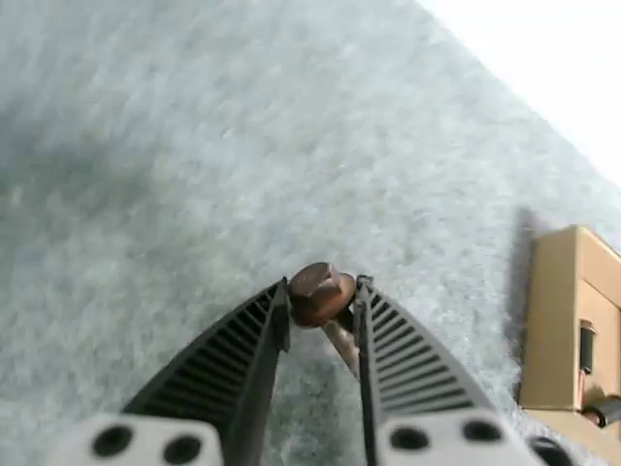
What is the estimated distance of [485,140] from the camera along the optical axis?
39.5 centimetres

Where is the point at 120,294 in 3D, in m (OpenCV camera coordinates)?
(-0.083, 0.027, 0.192)

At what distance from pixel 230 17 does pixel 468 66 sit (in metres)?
0.24

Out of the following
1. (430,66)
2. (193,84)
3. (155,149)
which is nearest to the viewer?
(155,149)

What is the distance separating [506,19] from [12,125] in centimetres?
39.8

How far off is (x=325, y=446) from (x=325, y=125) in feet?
0.63

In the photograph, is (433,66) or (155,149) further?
(433,66)

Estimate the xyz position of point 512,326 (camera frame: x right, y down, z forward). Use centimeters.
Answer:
(15.9, 7.3, 34.5)

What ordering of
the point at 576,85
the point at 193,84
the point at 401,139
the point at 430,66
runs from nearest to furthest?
the point at 193,84 → the point at 401,139 → the point at 430,66 → the point at 576,85

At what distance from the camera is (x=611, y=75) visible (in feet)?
1.36

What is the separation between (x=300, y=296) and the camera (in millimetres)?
136

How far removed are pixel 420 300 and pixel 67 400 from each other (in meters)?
0.21

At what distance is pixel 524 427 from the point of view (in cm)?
31.5

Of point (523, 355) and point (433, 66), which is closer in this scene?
point (523, 355)

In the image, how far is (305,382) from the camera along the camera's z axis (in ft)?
0.75

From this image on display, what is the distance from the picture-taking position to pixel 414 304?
29.1 cm

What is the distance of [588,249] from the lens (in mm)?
374

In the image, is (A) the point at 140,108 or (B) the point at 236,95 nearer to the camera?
(A) the point at 140,108

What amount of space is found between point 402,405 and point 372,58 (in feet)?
0.98

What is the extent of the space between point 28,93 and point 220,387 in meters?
0.17

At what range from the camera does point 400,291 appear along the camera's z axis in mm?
287

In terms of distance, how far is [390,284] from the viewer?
0.28 m

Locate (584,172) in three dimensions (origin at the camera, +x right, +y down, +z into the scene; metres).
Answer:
(0.313, -0.069, 0.500)
